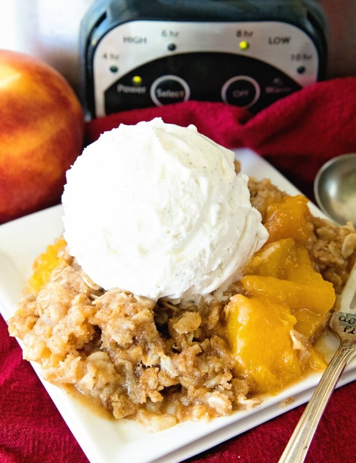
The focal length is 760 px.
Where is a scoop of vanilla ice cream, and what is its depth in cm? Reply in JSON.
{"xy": [159, 212], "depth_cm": 23.4}
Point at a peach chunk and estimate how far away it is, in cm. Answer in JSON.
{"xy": [263, 343], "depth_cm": 24.0}
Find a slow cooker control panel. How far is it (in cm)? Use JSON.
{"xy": [200, 64], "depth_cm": 32.9}
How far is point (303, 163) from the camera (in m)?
0.35
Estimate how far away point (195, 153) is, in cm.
24.1
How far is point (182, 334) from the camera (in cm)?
24.5
